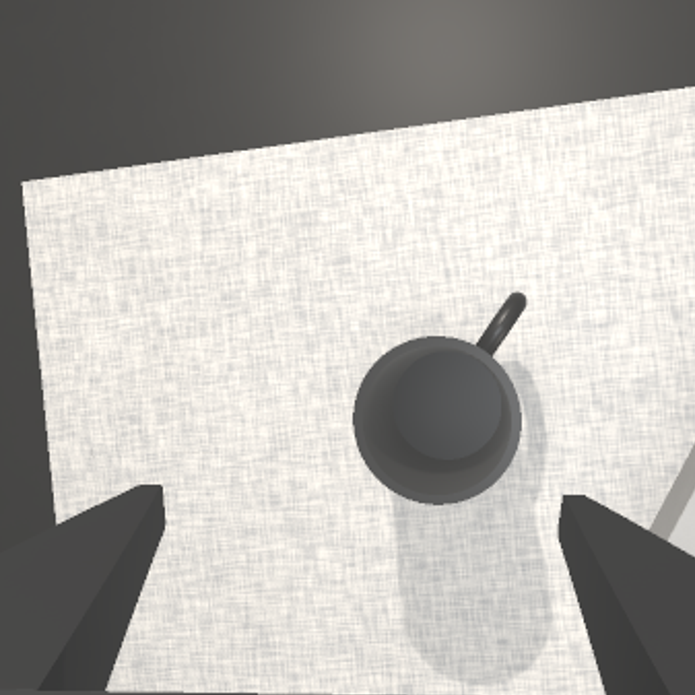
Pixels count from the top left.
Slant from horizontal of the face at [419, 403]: 0°
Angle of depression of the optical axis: 79°
